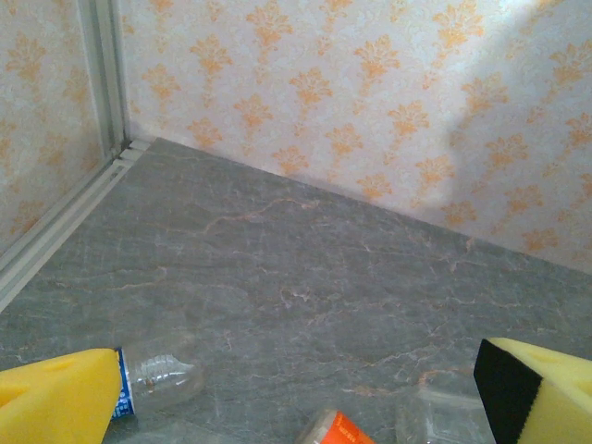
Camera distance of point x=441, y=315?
48.3 cm

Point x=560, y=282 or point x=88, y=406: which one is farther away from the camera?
point x=560, y=282

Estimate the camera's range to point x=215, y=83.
52.2 cm

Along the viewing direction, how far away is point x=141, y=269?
42.9 cm

